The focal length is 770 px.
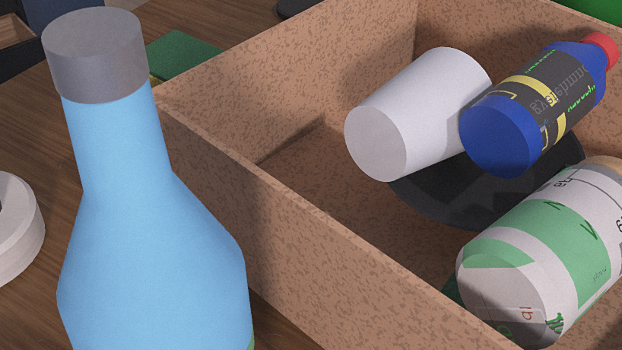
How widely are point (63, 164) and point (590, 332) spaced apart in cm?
43.8

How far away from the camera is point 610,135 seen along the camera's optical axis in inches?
24.36

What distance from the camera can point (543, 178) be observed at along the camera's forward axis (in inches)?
22.15

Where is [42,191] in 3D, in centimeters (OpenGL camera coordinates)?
(-22.0, -1.3, -63.1)

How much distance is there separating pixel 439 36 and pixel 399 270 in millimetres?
359

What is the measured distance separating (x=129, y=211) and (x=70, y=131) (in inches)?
1.37

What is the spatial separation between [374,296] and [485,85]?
0.187 meters

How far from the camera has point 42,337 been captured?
521mm

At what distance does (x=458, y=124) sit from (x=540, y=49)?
164mm

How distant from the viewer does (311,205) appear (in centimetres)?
43.7

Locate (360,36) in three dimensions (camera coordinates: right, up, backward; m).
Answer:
(0.043, 0.119, -0.662)

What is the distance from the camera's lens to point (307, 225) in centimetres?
44.2

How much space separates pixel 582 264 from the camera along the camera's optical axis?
391 millimetres

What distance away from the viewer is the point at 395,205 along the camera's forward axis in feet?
1.981

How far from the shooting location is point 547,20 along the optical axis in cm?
60.9

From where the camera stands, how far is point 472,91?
524 mm

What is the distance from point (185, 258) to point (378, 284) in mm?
161

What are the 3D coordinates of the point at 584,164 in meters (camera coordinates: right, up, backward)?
(0.160, 0.006, -0.448)
